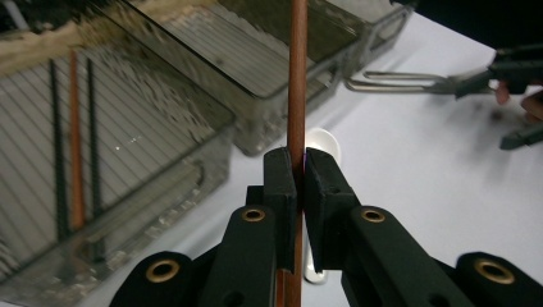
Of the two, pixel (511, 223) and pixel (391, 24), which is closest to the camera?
pixel (511, 223)

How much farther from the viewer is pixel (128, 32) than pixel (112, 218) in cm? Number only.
8.6

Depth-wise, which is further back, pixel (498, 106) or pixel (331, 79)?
pixel (498, 106)

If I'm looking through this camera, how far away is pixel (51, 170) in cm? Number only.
22.5

